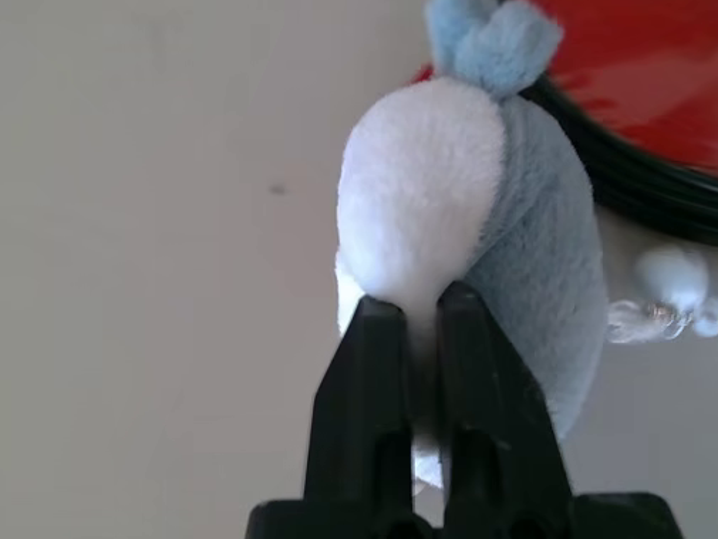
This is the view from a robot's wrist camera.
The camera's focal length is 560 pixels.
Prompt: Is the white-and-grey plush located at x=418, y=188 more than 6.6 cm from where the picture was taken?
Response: yes

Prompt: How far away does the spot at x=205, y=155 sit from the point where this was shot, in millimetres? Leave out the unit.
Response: 213

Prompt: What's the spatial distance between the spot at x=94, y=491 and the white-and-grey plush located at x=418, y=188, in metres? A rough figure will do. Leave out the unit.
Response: 0.13

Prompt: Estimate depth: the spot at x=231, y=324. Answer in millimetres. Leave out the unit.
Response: 181

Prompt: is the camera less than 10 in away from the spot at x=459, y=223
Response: yes

